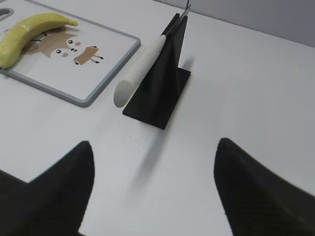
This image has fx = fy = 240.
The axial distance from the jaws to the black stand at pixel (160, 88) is 27.4 centimeters.
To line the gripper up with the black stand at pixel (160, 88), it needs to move 1.2 centimeters right.
